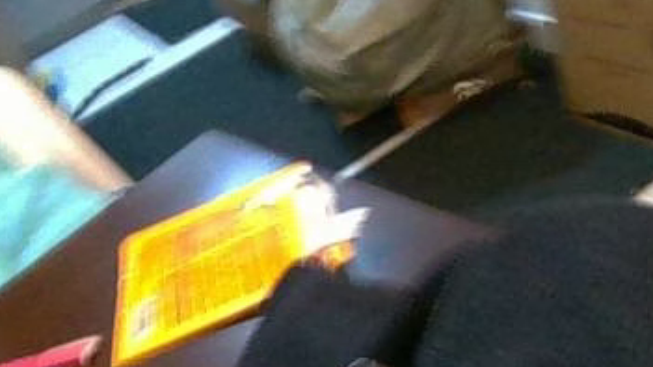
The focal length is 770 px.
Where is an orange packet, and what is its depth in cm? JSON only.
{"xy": [216, 261], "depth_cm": 46.4}
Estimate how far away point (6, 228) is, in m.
0.752
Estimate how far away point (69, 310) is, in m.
0.491
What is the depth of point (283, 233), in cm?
45.1
